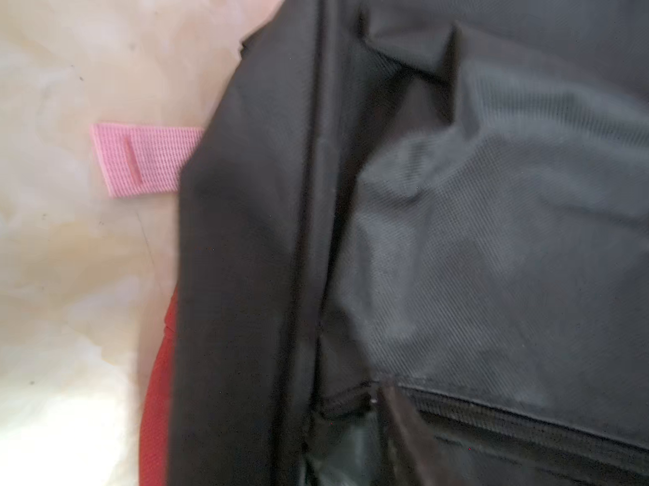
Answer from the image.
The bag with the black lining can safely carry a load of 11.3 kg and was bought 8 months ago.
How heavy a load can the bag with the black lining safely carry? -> It can safely carry a load of 11.3 kg.
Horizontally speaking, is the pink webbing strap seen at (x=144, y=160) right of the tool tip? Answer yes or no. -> no
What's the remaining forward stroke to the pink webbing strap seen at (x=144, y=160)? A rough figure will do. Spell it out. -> five centimetres
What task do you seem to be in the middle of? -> I seem to be handling or looking into an open bag with a dark lining.
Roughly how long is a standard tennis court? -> A standard tennis court is about 23.8 metres long.
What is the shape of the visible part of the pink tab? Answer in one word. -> Rectangular
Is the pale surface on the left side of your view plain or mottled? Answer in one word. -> Mottled
